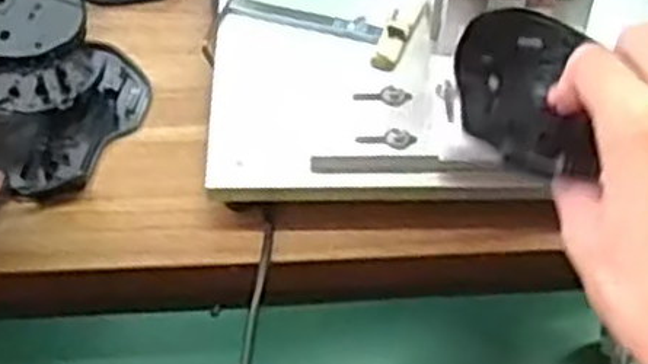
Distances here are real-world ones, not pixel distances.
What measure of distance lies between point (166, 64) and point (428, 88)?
0.524 ft

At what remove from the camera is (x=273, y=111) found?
0.498 meters

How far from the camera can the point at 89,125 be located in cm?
52.7

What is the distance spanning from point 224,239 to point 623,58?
0.665ft

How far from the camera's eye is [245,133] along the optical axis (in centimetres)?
49.0

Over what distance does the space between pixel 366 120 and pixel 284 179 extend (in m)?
0.051

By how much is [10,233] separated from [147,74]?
0.422ft

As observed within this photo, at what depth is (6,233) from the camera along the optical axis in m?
0.471

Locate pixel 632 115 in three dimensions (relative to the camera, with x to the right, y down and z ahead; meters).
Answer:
(0.110, -0.024, 0.362)

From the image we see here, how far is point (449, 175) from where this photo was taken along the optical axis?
0.467m

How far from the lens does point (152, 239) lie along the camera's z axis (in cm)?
48.0

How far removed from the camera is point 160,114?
540mm

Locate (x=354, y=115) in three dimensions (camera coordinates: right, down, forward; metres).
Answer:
(0.015, -0.032, 0.490)

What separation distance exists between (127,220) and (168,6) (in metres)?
0.175

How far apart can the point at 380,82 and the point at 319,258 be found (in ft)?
0.324

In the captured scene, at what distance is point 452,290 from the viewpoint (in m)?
0.483

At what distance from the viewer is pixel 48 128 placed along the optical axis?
514mm

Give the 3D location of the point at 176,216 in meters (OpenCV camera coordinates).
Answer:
(-0.073, 0.017, 0.490)
